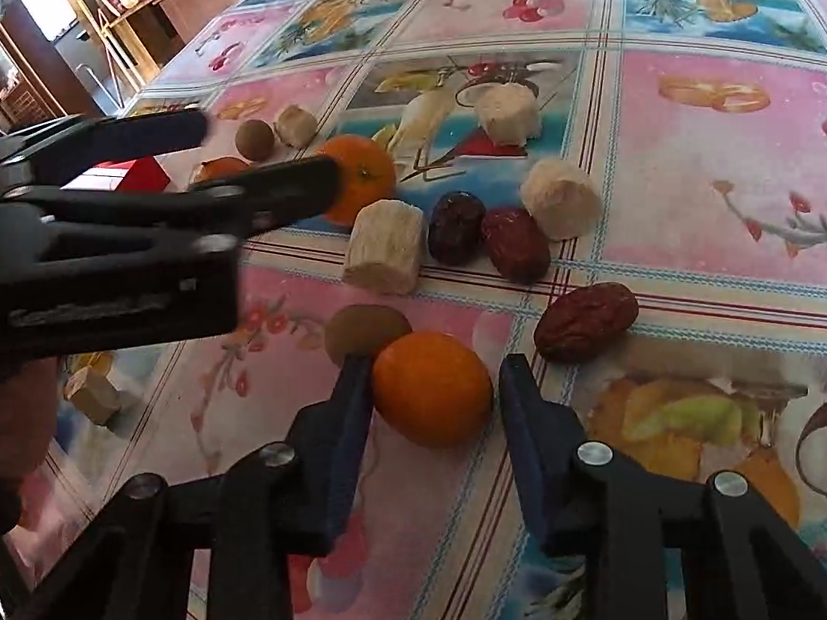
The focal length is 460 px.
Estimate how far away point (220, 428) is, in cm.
14.6
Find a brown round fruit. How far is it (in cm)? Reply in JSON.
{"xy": [359, 330], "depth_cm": 13.2}
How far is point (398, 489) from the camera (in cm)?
11.8
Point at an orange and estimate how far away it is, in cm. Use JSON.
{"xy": [430, 384], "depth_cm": 10.6}
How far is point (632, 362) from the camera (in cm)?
12.0
